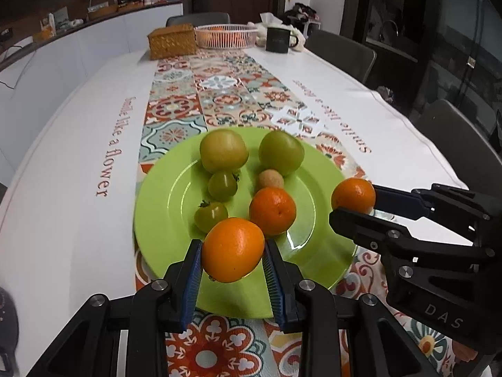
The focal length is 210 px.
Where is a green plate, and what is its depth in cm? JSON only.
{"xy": [172, 190], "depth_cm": 21.2}
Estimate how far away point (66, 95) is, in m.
1.011
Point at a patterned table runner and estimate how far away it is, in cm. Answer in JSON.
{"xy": [222, 361], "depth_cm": 12.2}
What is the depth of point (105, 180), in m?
0.238
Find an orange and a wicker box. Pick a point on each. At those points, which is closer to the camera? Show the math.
Orange: pixel (234, 245), depth ≈ 9.9 cm
Wicker box: pixel (176, 40), depth ≈ 55.5 cm
Compare the depths: 9.9 < 55.5
Closer to the camera: orange
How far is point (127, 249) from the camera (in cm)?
18.1
